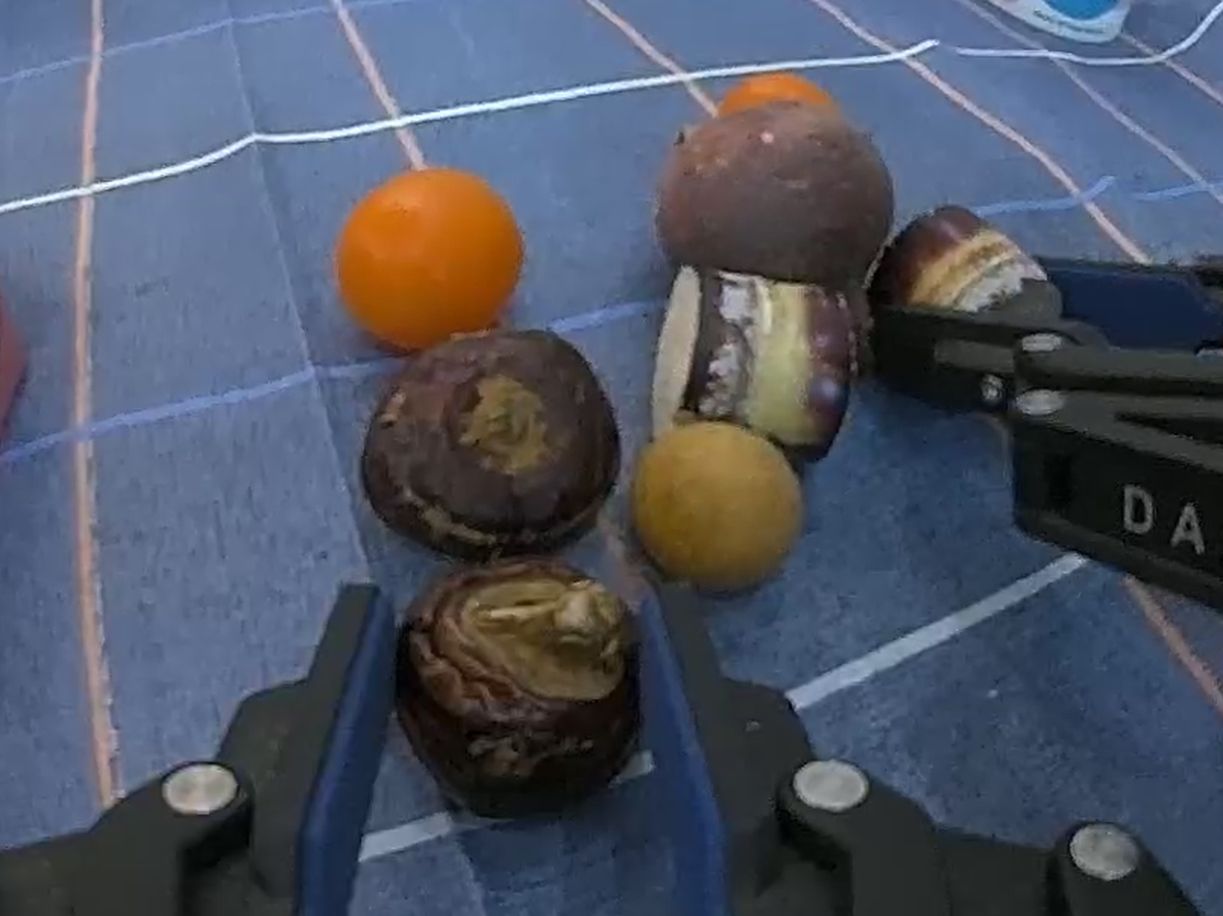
- Trimming the picture from its right side, which would disappear sooner: the small yellow-brown fruit at column 718, row 508 or the dark round fruit at column 516, row 693?
- the small yellow-brown fruit
- Someone behind the camera has a finger on the dark round fruit at column 516, row 693. Should I tell them to slide it right or left to reach the small yellow-brown fruit at column 718, row 508?
- right
